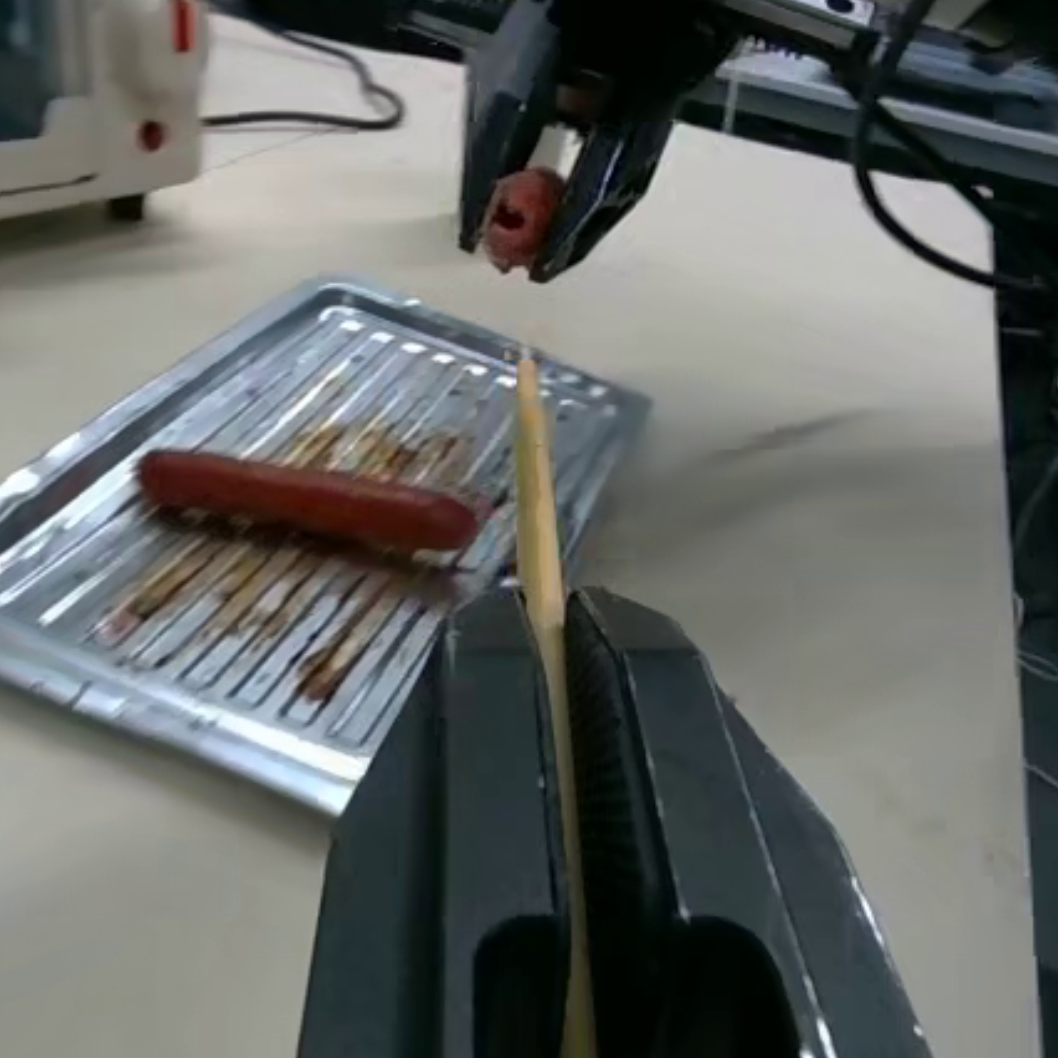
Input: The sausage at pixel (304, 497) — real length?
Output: 0.093 meters
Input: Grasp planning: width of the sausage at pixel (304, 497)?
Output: 0.017 meters
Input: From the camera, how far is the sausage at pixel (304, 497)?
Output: 0.263 meters
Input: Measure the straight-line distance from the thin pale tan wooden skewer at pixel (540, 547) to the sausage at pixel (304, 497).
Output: 0.163 meters
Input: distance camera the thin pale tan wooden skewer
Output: 0.110 meters
